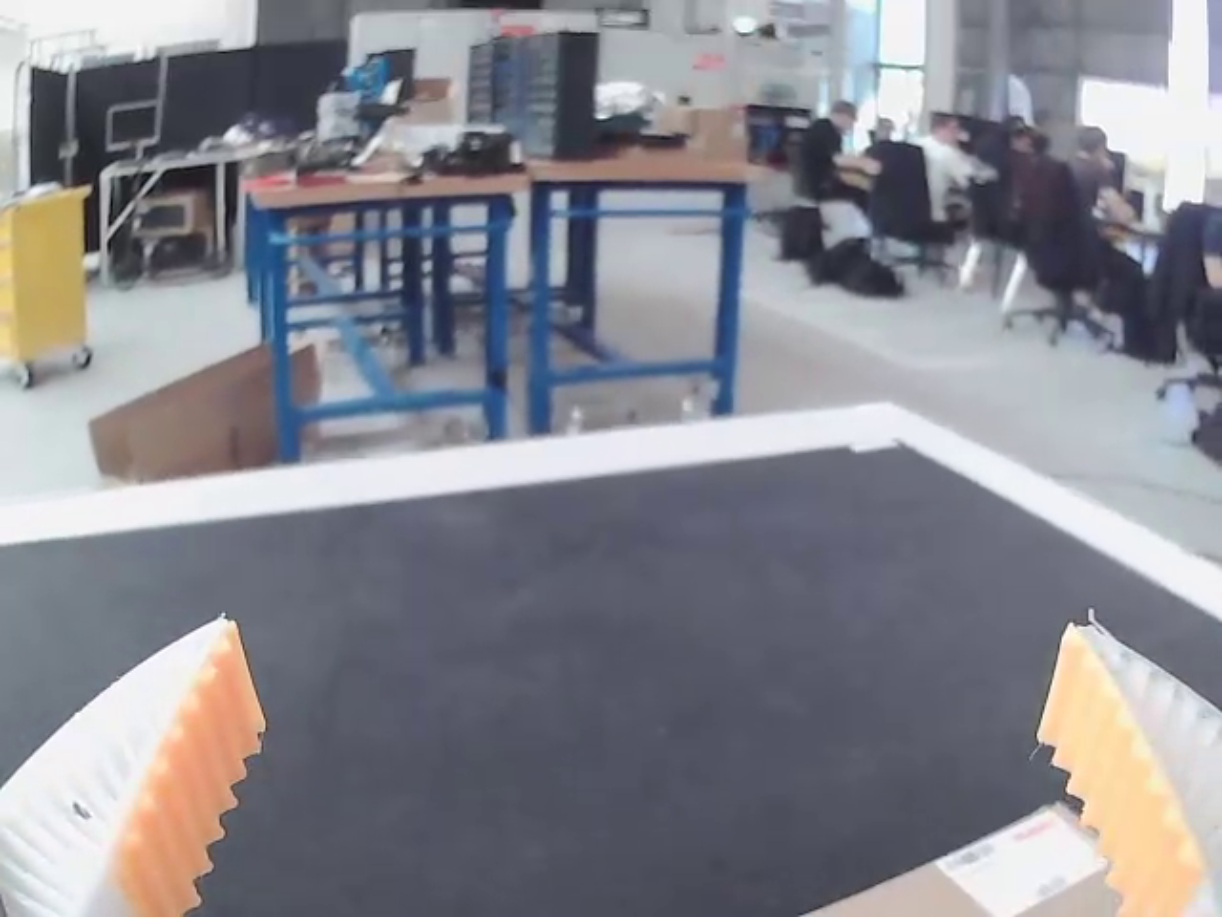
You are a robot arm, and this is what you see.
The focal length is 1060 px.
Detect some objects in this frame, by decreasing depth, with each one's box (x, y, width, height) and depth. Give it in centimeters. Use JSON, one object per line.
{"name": "black backpack", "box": [779, 206, 44, 56], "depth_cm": 664.7}
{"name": "computer monitor", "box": [105, 101, 55, 52], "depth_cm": 644.4}
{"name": "black backpack", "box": [808, 239, 97, 59], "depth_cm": 615.2}
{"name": "black office chair", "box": [869, 141, 88, 140], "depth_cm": 615.1}
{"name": "black office chair", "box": [1004, 157, 111, 193], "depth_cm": 521.3}
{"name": "black office chair", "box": [1148, 204, 74, 193], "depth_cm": 444.5}
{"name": "cardboard box", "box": [403, 78, 51, 46], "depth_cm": 439.0}
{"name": "yellow tool cabinet", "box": [0, 187, 92, 201], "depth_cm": 407.0}
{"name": "blue workbench", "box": [529, 157, 219, 277], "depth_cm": 330.2}
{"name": "cardboard box", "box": [689, 107, 59, 55], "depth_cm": 330.0}
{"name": "cardboard box", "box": [653, 105, 46, 31], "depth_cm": 327.7}
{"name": "cardboard box", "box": [90, 346, 231, 135], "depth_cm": 292.1}

